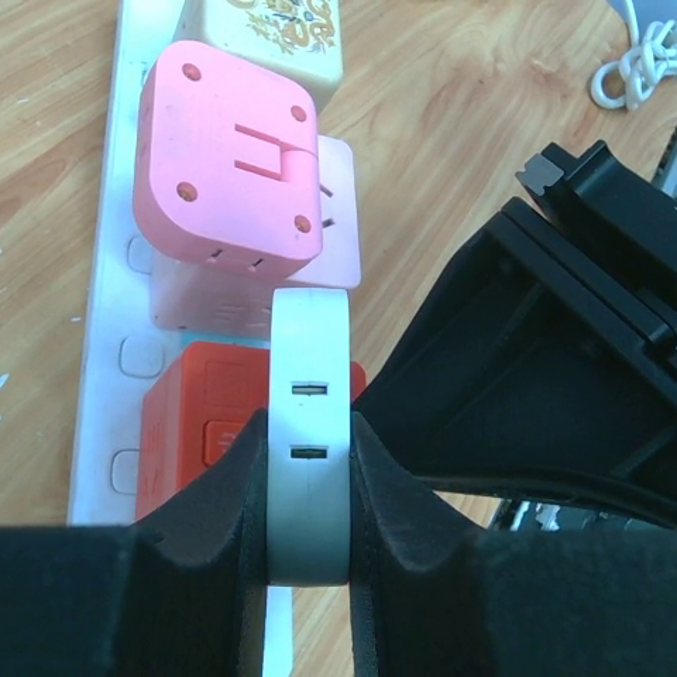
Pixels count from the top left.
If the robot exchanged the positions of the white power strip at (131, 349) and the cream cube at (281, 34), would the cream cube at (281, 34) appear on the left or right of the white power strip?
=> left
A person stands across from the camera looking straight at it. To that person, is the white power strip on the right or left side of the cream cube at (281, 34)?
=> right
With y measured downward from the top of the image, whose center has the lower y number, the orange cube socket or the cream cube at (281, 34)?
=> the cream cube
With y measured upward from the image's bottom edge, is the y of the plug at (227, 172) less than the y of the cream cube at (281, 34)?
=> yes
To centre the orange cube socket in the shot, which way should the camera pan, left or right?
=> left
